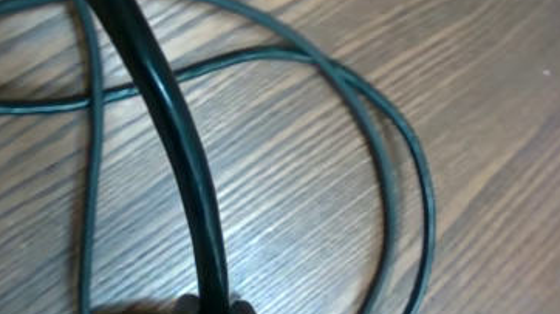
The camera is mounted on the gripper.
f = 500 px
Q1. What is the depth value of the surface at (x=494, y=90)? [inches] Round it.
A1. 9 in

Q2. Compute the depth of the surface at (x=474, y=212) in camera coordinates. [inches] Round it.
A2. 10 in

Q3. Of the surface at (x=107, y=139) and the surface at (x=406, y=61), is the latter farther from the camera? True or false?
A3. true

Q4. Distance of the surface at (x=82, y=155) from the lens? [inches] Round it.
A4. 6 in

Q5. Tell me the distance from the camera to the surface at (x=532, y=107). [inches] Round it.
A5. 10 in

Q6. how far between the surface at (x=532, y=107) and the surface at (x=82, y=155)
[inches] Round it.
A6. 8 in

